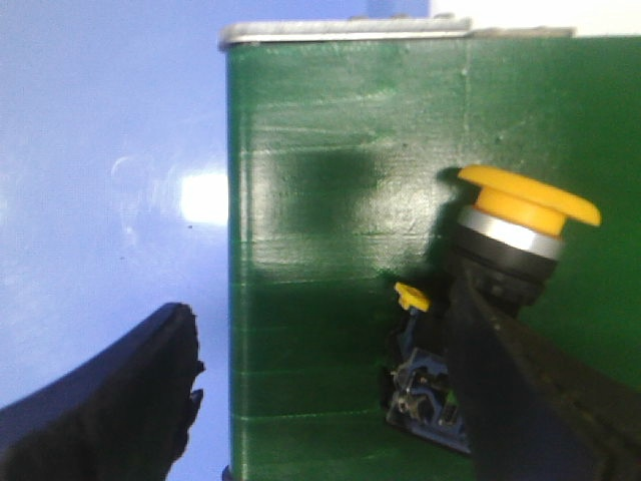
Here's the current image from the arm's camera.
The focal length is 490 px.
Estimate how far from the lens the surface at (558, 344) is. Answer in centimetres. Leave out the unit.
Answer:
16.2
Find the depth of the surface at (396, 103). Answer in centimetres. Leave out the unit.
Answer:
15.9
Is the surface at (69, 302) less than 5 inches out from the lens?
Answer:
Nope.
